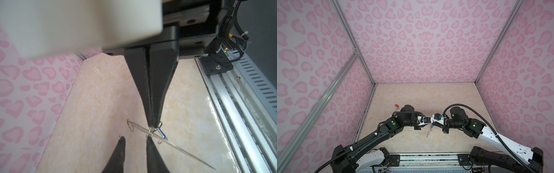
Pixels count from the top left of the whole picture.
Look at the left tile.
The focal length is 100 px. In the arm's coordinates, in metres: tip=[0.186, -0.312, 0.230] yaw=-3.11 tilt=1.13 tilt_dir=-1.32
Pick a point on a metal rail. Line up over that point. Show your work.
Metal rail: pixel (233, 97)
Where the gripper would land: (168, 153)
Error right in the picture: about 0.198 m
Error up in the picture: about 0.114 m
Picture right, in the arm's axes = (cos(yaw), sin(yaw)) = (cos(-3.11), sin(-3.11)) = (-1.000, -0.032)
Picture up, in the arm's axes = (-sin(yaw), cos(yaw)) = (0.032, -1.000)
Move = error right * picture right + error up * picture up = 0.198 * (-1.000, -0.032) + 0.114 * (0.032, -1.000) = (-0.194, -0.120) m
New position = tip + move = (0.186, -0.312) + (-0.194, -0.120) = (-0.008, -0.432) m
Distance to move = sqrt((-0.194)^2 + (-0.120)^2) = 0.228 m
Lined up before moving (within 0.02 m)? 0.228 >= 0.02, so no
